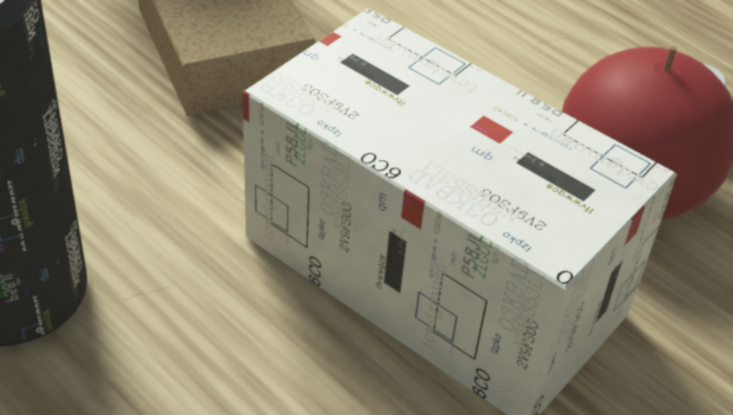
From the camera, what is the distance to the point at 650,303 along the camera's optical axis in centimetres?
42.9

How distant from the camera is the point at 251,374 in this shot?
0.395m

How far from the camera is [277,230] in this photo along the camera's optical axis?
42.2 centimetres

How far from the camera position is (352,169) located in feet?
1.220

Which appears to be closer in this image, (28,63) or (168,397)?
(28,63)

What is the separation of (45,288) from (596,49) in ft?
0.917

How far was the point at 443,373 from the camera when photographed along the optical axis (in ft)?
1.314

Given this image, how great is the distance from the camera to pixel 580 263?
342mm

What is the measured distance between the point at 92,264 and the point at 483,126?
15.3 centimetres

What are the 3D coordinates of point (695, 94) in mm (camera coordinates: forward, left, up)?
(419, -119, 41)

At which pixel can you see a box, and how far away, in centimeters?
[449, 207], 35.5 centimeters

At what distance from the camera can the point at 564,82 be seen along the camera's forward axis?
1.697 ft

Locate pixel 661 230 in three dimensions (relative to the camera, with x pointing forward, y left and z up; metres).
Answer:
(0.456, -0.116, -0.009)

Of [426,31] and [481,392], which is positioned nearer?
[481,392]

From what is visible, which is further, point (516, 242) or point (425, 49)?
point (425, 49)

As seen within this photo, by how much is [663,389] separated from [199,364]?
0.525 feet

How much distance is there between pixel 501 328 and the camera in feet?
1.198

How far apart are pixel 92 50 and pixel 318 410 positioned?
21.4cm
